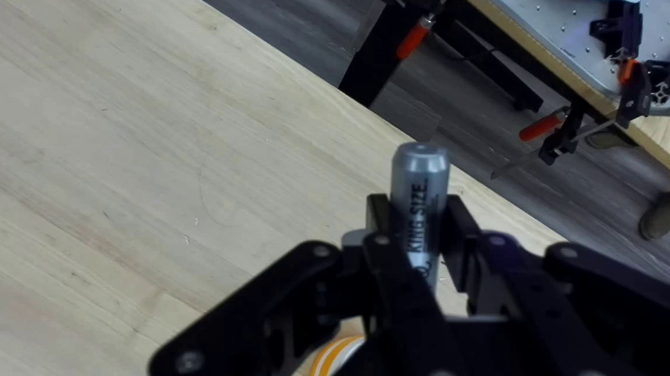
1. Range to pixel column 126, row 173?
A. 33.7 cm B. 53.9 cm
A
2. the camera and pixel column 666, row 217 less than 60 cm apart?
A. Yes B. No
B
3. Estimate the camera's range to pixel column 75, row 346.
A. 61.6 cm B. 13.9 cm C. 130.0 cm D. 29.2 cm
D
